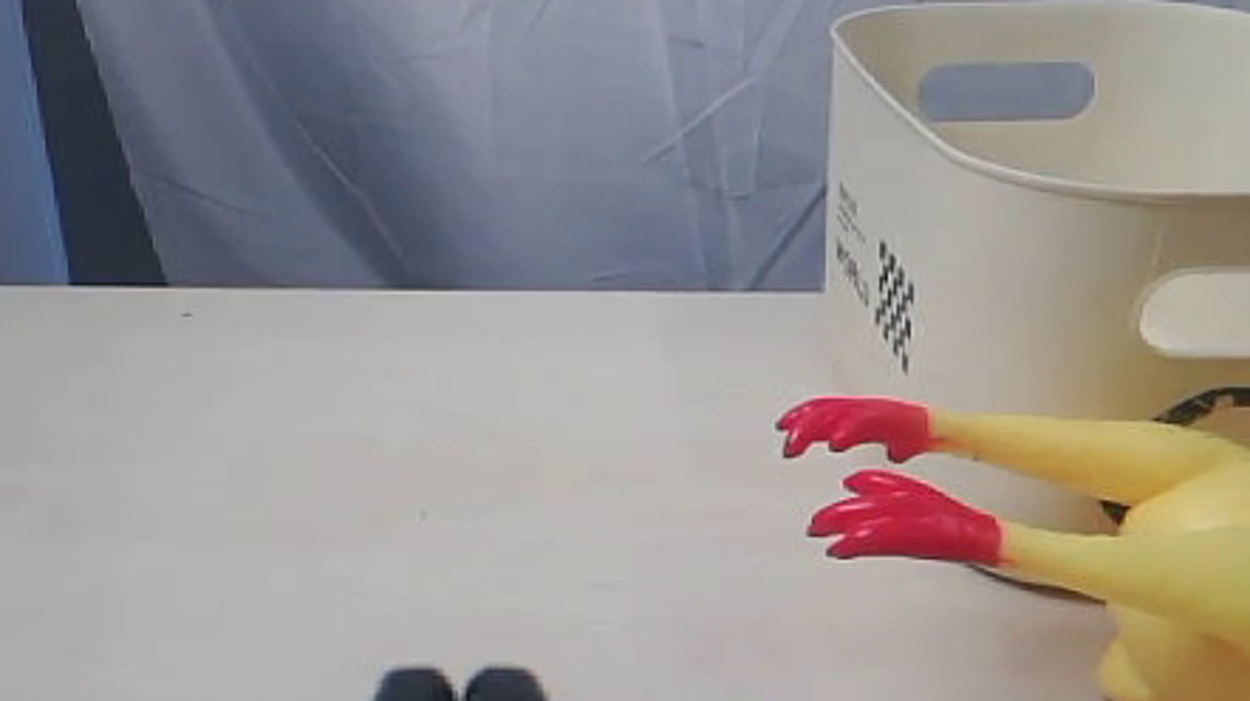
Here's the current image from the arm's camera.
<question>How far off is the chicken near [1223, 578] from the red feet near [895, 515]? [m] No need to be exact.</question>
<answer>0.08 metres</answer>
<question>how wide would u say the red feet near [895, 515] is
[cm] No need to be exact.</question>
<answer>2 centimetres</answer>
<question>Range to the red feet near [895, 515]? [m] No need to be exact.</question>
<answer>0.35 metres</answer>
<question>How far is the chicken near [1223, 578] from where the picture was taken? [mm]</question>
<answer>352 millimetres</answer>
